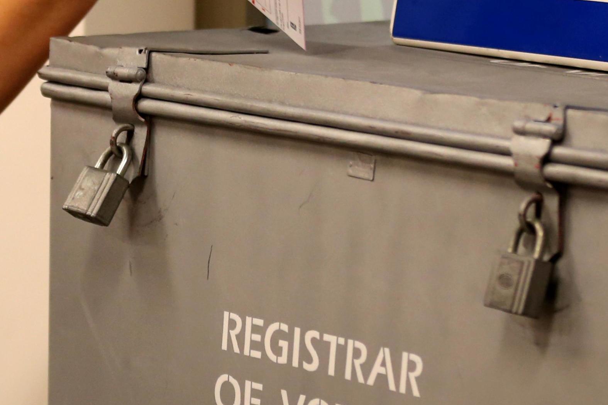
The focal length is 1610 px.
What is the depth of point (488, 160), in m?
1.020
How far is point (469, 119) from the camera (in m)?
1.036
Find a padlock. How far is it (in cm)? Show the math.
Location: (521, 276)
Edges: (510, 313), (538, 219)
Apparent size = sqrt((538 - 510)**2 + (313 - 219)**2) = 98 px
Actual size ~ 6.0 cm
Distance = focal length * actual size / apparent size = 1610 * 6.0 / 98 = 98.6 cm
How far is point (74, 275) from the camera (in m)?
1.293
